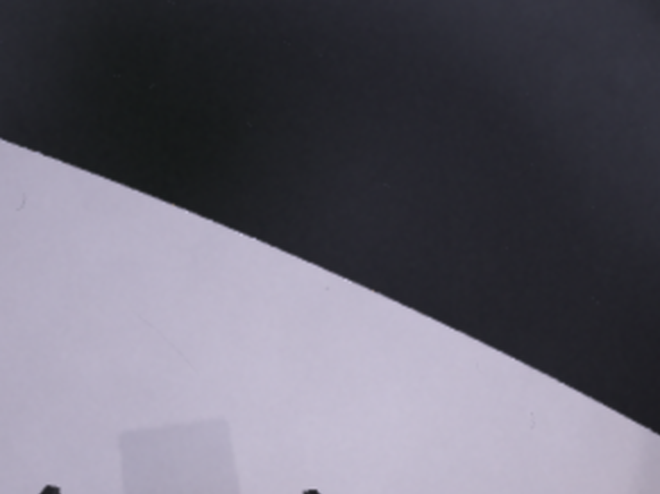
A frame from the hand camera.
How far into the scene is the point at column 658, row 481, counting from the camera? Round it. 38 cm.
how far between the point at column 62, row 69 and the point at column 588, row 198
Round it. 161 cm.
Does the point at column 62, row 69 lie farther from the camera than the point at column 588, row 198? No.
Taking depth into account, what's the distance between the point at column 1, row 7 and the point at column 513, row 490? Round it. 157 cm.
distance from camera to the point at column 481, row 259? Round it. 131 cm.
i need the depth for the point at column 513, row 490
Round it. 32 cm.
